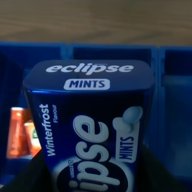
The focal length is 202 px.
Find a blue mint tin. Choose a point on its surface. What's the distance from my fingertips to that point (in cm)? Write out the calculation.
Where the fingertips would meet: pixel (101, 144), depth ≈ 9.9 cm
Blue mint tin: pixel (89, 130), depth ≈ 6.4 cm
Forward = object depth − fingertip depth = 6.4 − 9.9 = -3.5 cm
Right of the fingertips ≈ -0.4 cm
Down from the fingertips ≈ -1.5 cm
Distance = √(forward² + right² + down²) = √((-3.5)² + (-0.4)² + (-1.5)²) = 3.8 cm
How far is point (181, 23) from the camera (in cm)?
30.7
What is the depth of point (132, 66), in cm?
7.3
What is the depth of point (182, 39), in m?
0.300
